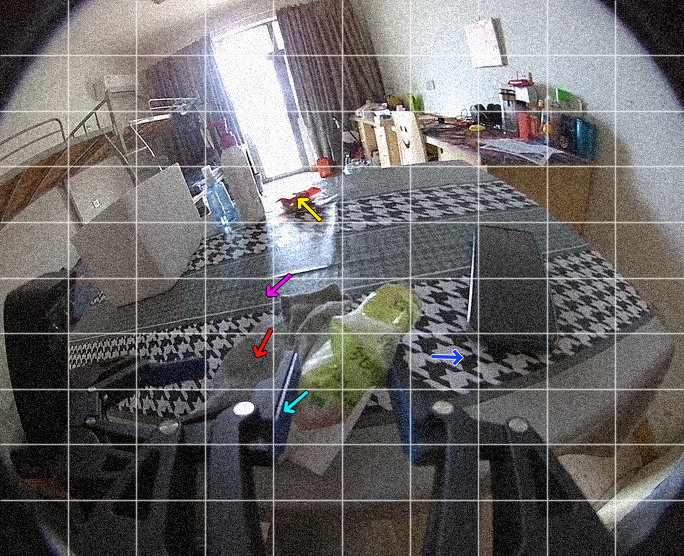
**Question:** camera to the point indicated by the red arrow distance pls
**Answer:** roughly 191 mm

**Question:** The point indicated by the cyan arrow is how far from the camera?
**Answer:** roughly 84 mm

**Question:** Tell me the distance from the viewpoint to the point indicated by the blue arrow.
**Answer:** roughly 170 mm

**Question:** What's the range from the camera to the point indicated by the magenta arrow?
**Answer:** roughly 273 mm

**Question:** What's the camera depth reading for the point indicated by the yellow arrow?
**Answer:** roughly 428 mm

